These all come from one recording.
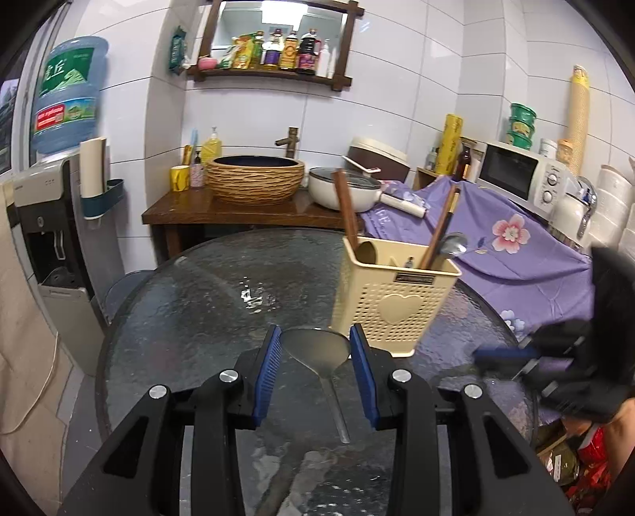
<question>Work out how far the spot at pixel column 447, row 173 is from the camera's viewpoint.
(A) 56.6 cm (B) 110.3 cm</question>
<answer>(B) 110.3 cm</answer>
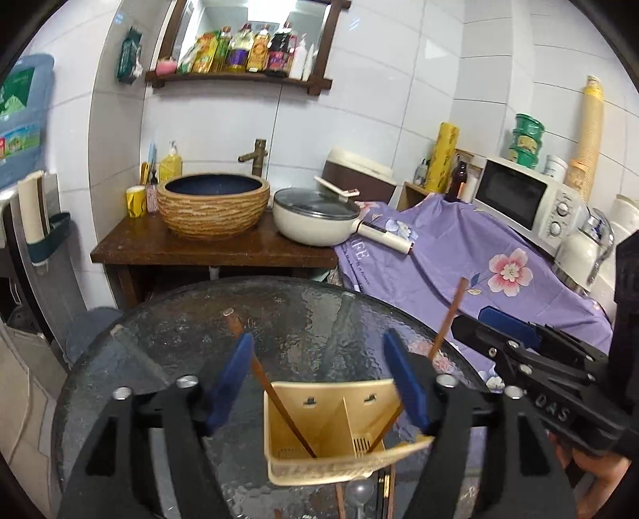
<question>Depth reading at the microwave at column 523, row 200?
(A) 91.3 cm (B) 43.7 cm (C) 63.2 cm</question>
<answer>(C) 63.2 cm</answer>
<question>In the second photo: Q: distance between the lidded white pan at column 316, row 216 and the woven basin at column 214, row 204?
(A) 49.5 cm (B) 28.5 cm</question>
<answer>(B) 28.5 cm</answer>
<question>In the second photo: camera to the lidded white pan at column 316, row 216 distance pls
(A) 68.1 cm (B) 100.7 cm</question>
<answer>(A) 68.1 cm</answer>
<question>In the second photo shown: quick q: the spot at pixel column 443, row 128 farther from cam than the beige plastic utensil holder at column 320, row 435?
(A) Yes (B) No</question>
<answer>(A) Yes</answer>
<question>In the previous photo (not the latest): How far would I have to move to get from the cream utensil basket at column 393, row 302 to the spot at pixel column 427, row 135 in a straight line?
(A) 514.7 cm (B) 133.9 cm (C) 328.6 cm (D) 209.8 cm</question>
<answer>(B) 133.9 cm</answer>
